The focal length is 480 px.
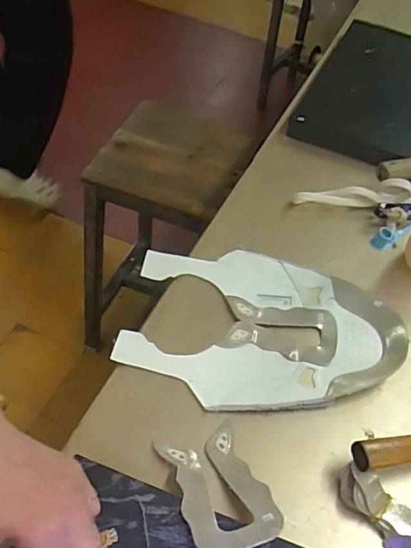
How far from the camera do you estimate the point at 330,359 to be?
431mm

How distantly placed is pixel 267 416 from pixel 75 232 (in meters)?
1.175

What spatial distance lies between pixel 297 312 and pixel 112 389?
0.189 m

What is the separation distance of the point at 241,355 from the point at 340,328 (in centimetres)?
10.2

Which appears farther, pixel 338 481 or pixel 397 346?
pixel 397 346

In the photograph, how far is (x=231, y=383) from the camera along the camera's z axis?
408 mm

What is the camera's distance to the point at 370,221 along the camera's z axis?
0.558 meters

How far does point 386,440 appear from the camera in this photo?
0.350 meters

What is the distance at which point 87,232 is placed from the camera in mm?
996

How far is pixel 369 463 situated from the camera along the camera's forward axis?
33.3 centimetres

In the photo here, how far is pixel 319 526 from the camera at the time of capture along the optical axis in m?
0.336

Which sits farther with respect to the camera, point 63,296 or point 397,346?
point 63,296

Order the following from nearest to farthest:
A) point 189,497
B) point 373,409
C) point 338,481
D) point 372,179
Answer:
point 189,497
point 338,481
point 373,409
point 372,179

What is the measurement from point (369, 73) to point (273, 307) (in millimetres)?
474

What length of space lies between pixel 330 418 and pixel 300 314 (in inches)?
4.33

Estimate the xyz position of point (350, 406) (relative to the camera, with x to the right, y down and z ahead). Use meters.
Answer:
(0.126, 0.115, 0.402)

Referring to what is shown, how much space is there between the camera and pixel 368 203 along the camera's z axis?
0.567 metres

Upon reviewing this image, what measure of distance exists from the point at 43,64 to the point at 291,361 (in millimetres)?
1191

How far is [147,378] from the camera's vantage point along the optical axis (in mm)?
412

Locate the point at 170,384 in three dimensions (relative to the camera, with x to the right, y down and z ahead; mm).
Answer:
(-30, 97, 410)

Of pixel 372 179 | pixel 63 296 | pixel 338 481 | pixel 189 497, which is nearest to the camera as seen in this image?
pixel 189 497

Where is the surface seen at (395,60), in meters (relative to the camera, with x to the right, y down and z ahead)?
(0.279, -0.301, 0.770)

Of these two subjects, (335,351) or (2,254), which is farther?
(2,254)
